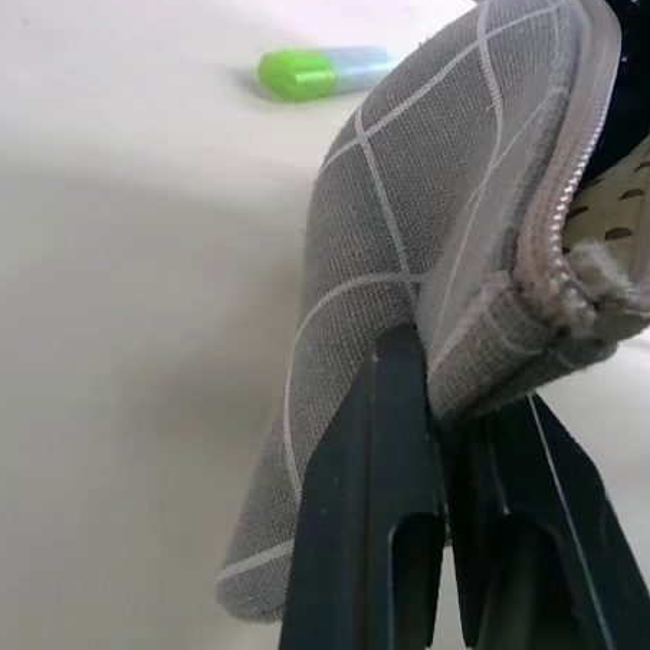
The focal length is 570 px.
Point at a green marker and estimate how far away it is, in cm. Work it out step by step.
Position in the image: (321, 69)
Edge pixels: (327, 47), (329, 96)
Size in pixels = √((329 - 327)² + (96 - 47)²) = 49 px
True size ≈ 2.8 cm
Depth = focal length · true size / size in pixels = 570 · 2.8 / 49 = 32.6 cm
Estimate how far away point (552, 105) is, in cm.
8.1
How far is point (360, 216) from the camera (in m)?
0.12
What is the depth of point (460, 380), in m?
0.06
